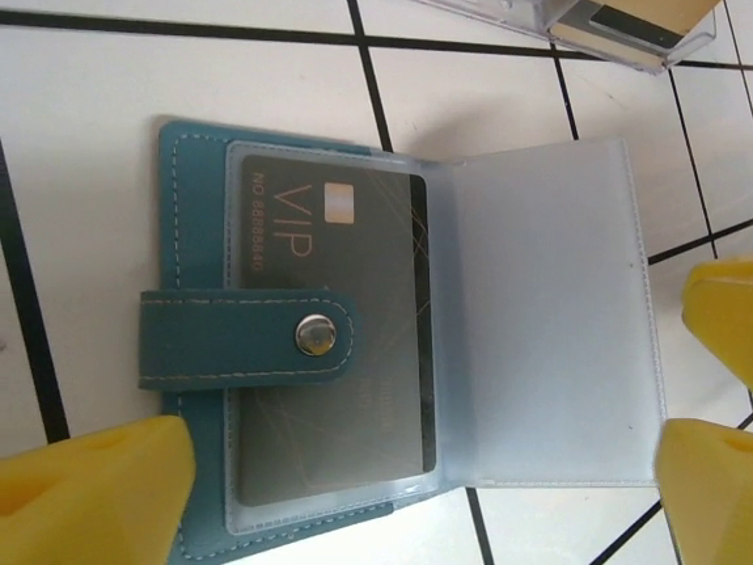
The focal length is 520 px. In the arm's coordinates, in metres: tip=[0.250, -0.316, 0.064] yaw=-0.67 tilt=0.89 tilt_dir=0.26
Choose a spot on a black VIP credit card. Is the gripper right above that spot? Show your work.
Black VIP credit card: at (342, 230)
Where the gripper would land: (319, 421)
Offset right in the image ≈ 0.005 m
Offset up in the image ≈ 0.050 m
Image right, in the arm's axes = (cos(yaw), sin(yaw)) = (cos(-0.67), sin(-0.67)) = (0.784, -0.621)
Image up, in the arm's axes = (-sin(yaw), cos(yaw)) = (0.621, 0.784)
Move = offset right · image right + offset up · image up = 0.005 · (0.784, -0.621) + 0.050 · (0.621, 0.784) = (0.035, 0.036) m
Target = tip + move = (0.250, -0.316) + (0.035, 0.036) = (0.285, -0.280) m
Distance to move = √(0.035² + 0.036²) = 0.050 m
Lined up (within 0.02 m)? 0.050 ≥ 0.02, so no
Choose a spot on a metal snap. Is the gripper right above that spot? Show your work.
Metal snap: at (316, 334)
Where the gripper would land: (319, 421)
Offset right in the image ≈ -0.007 m
Offset up in the image ≈ 0.021 m
Image right, in the arm's axes = (cos(yaw), sin(yaw)) = (cos(-0.67), sin(-0.67)) = (0.784, -0.621)
Image up, in the arm's axes = (-sin(yaw), cos(yaw)) = (0.621, 0.784)
Move = offset right · image right + offset up · image up = -0.007 · (0.784, -0.621) + 0.021 · (0.621, 0.784) = (0.008, 0.021) m
Target = tip + move = (0.250, -0.316) + (0.008, 0.021) = (0.258, -0.295) m
Distance to move = √(0.008² + 0.021²) = 0.022 m
Lined up (within 0.02 m)? 0.022 ≥ 0.02, so no
